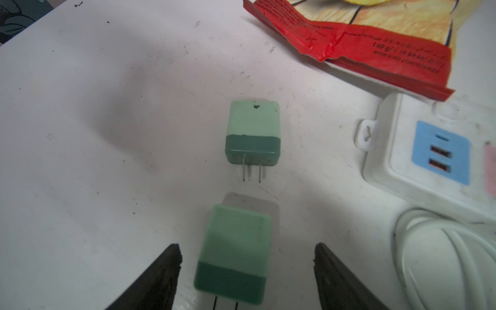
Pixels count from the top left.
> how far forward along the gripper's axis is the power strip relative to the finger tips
4.4 cm.
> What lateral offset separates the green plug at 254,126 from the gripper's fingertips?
Right by 0.7 cm.
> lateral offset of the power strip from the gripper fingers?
Right by 12.2 cm.
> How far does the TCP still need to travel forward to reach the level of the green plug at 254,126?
6.2 cm.
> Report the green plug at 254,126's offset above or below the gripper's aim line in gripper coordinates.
Up by 4.5 cm.
